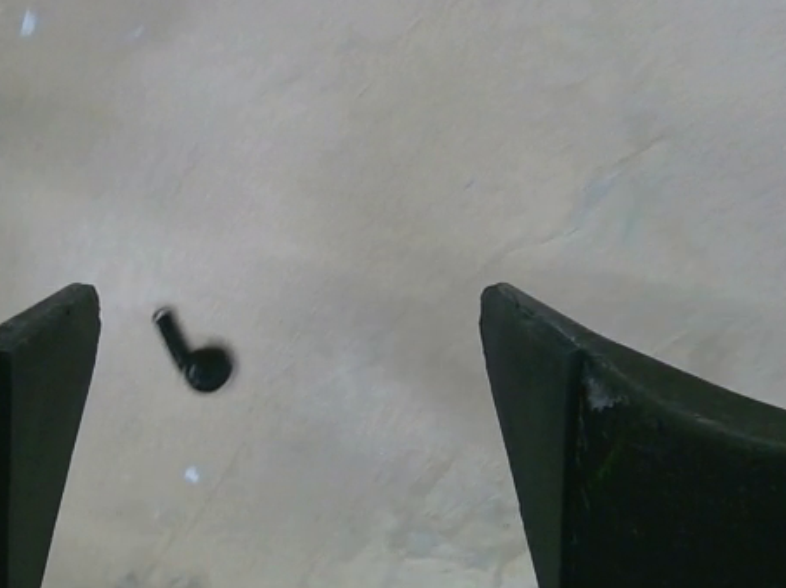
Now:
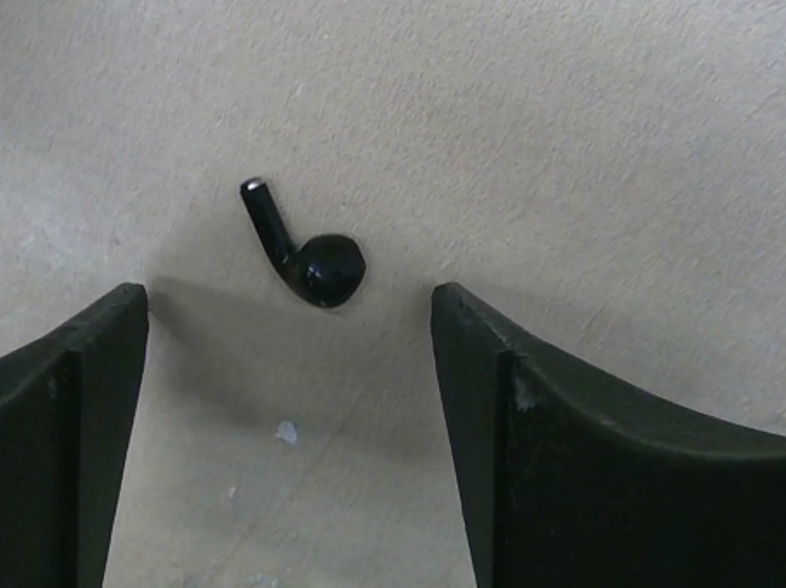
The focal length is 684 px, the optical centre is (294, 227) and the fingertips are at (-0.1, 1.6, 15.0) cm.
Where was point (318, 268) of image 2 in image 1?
[199, 369]
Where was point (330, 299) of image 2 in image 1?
[210, 389]
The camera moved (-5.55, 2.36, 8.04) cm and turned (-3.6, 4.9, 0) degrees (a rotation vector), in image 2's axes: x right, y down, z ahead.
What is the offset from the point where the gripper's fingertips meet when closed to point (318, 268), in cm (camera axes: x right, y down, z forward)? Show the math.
Match in image 1: (199, 369)
Lens distortion: small
With the camera's turn undone = (199, 369) rotated by (3.6, -4.9, 0) degrees = (140, 327)
Shift in x = 140 - 318 = -178 px
Pixels from centre = 140 - 294 = -154 px
Depth = (focal length × move right - pixels from centre × move ahead) / shift = (684 × (-5.55) - (-154) × 8.04) / (-178) = (-3796.2 - (-1238.16)) / (-178) = -2558.04 / (-178) = 14.4 cm
Right of the camera = (x - centre x) × depth / focal length = (318 - 294) × 14.4 / 684 = 0.5 cm
Down from the camera = (y - centre y) × depth / focal length = (268 - 227) × 14.4 / 684 = 0.9 cm
Offset = (right, down, depth) - fingertips = (0.5, 0.9, 14.4) - (-0.1, 1.6, 15.0) = (0.6, -0.7, -0.6) cm
Is that point where the fingertips would close? yes
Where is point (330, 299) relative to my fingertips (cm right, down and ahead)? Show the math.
Match in image 1: (210, 389)
Lens distortion: small
With the camera's turn undone = (210, 389) rotated by (3.6, -4.9, 0) degrees = (151, 346)
Shift in x = 151 - 330 = -179 px
Pixels from centre = 151 - 294 = -143 px
Depth = (focal length × move right - pixels from centre × move ahead) / shift = (684 × (-5.55) - (-143) × 8.04) / (-179) = (-3796.2 - (-1149.72)) / (-179) = -2646.48 / (-179) = 14.8 cm
Right of the camera = (x - centre x) × depth / focal length = (330 - 294) × 14.8 / 684 = 0.8 cm
Down from the camera = (y - centre y) × depth / focal length = (299 - 227) × 14.8 / 684 = 1.6 cm
Offset = (right, down, depth) - fingertips = (0.8, 1.6, 14.8) - (-0.1, 1.6, 15.0) = (0.9, 0.0, -0.2) cm
Is that point where the fingertips would close? yes
